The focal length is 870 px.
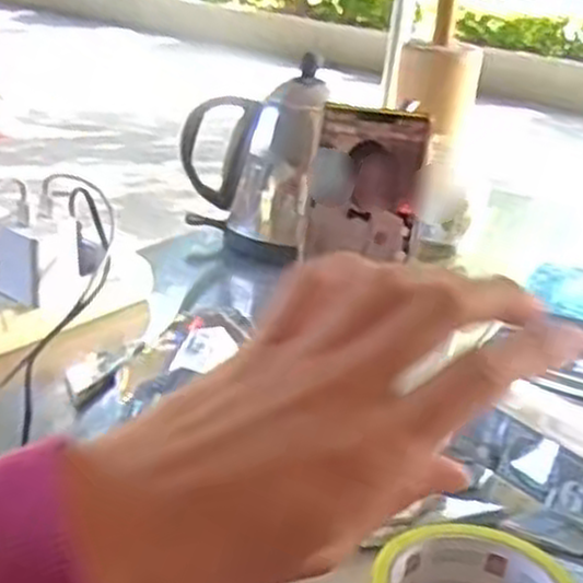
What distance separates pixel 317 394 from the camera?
0.841ft

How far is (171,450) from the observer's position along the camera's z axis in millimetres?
253

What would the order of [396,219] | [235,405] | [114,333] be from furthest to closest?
[114,333], [396,219], [235,405]

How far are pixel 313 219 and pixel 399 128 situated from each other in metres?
0.078

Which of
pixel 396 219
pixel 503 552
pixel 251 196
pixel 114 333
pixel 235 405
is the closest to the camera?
pixel 235 405

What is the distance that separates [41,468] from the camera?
0.255 metres

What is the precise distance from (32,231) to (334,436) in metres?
0.398

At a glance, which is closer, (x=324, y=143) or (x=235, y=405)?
(x=235, y=405)

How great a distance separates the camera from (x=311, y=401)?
0.254 meters

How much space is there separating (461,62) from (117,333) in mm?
410

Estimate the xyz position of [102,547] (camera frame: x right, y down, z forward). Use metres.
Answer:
(-0.052, 0.071, 0.235)

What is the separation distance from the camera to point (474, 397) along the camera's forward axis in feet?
0.831

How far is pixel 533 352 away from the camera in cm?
26.2

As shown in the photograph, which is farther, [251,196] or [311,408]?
[251,196]

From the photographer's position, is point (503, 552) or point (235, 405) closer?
point (235, 405)

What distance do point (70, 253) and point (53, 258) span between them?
0.020 meters

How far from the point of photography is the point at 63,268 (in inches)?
24.17

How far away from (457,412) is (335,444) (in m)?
0.038

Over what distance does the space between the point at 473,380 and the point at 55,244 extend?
0.410 metres

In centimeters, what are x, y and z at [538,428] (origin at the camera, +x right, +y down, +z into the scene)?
(13.5, 7.5, 47.0)

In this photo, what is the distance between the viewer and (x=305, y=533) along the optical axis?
248 millimetres

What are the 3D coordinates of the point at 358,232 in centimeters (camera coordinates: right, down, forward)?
(4.2, -3.7, 55.4)

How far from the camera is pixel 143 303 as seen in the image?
0.697m
